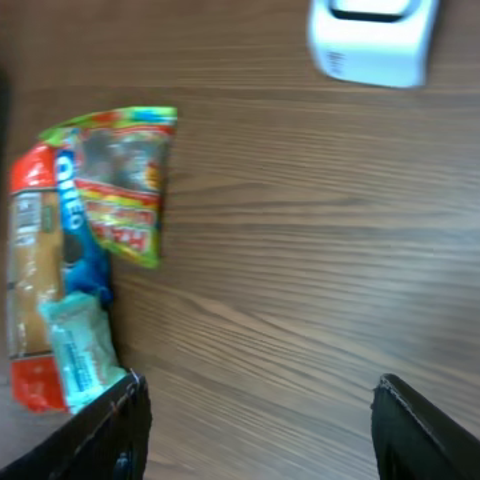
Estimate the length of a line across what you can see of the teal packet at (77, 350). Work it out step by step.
True span ≈ 5.5 cm
Endpoints: (56, 358), (109, 340)
Apparent span = sqrt((109 - 56)^2 + (358 - 340)^2) = 56 px
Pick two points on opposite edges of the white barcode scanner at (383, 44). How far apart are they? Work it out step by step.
True span ≈ 9.2 cm
Endpoints: (310, 44), (428, 44)
Apparent span = 428 - 310 = 118 px
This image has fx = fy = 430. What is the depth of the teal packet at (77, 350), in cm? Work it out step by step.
Depth = focal length * true span / apparent span = 430 * 5.5 / 56 = 42.2 cm
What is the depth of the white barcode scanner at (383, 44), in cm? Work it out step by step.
Depth = focal length * true span / apparent span = 430 * 9.2 / 118 = 33.5 cm
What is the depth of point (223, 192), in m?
0.431
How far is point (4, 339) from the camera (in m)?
0.536
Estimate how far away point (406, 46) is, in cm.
31.4
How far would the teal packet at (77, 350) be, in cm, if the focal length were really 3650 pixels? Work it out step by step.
Depth = focal length * true span / apparent span = 3650 * 5.5 / 56 = 358.5 cm
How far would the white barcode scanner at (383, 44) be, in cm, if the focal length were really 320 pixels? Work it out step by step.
Depth = focal length * true span / apparent span = 320 * 9.2 / 118 = 24.9 cm
